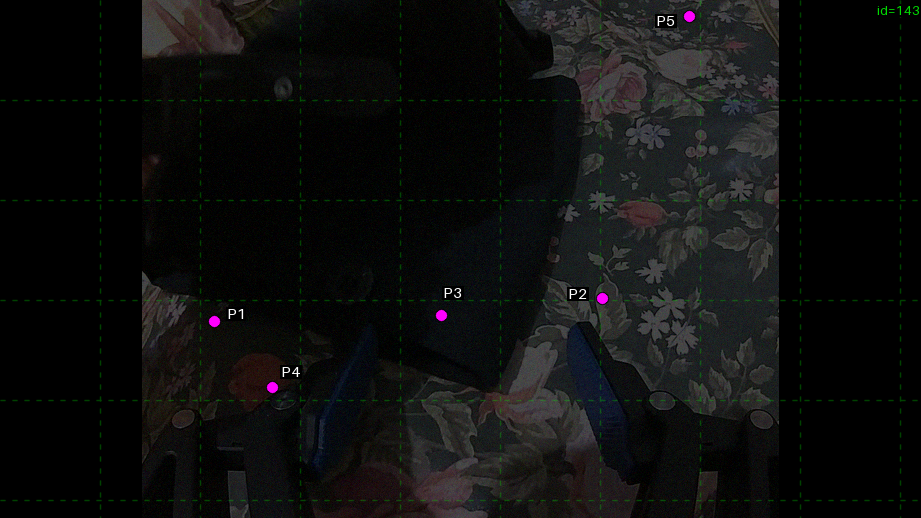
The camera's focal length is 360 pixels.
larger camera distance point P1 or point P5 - Point P5.
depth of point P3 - 12.0 cm.
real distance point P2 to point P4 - 12.9 cm.
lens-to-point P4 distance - 11.2 cm.
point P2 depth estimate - 13.6 cm.
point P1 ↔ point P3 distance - 10.8 cm.
